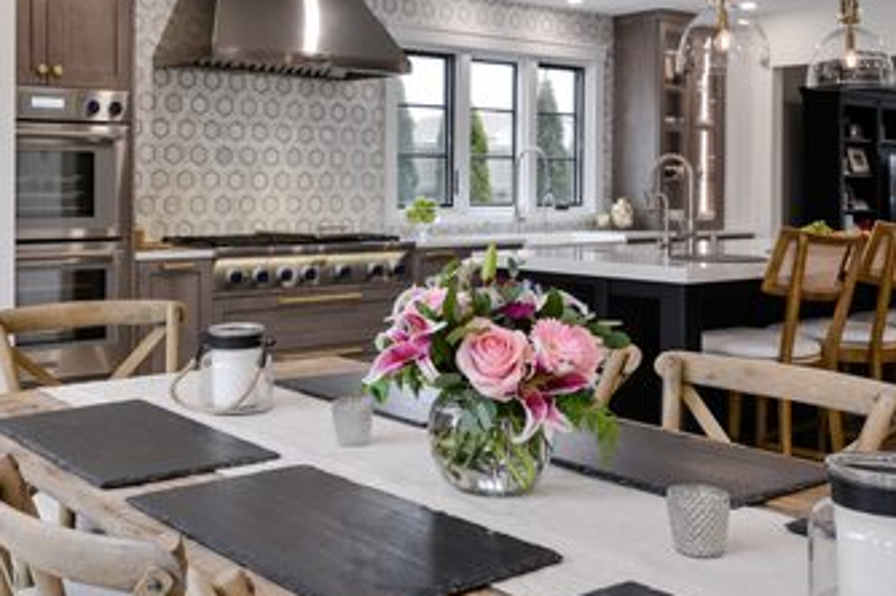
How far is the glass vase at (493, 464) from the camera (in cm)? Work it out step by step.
Endpoints: (428, 419), (548, 464)
Real size ≈ 18.0 cm
Size in the image = √((548 − 428)² + (464 − 419)²) = 128 px
Focal length ≈ 1080 px
Depth = focal length × real size / size in the image = 1080 × 18.0 / 128 = 151.9 cm
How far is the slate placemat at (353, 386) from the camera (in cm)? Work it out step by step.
Endpoints: (278, 378), (427, 420)
Real size ≈ 32.1 cm
Size in the image = √((427 − 278)² + (420 − 378)²) = 155 px
Depth = focal length × real size / size in the image = 1080 × 32.1 / 155 = 223.7 cm
